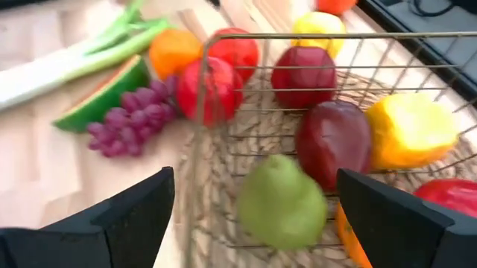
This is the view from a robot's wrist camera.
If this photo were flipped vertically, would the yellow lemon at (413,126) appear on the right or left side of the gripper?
right
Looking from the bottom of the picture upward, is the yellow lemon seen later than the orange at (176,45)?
no
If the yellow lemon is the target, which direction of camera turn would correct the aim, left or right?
right
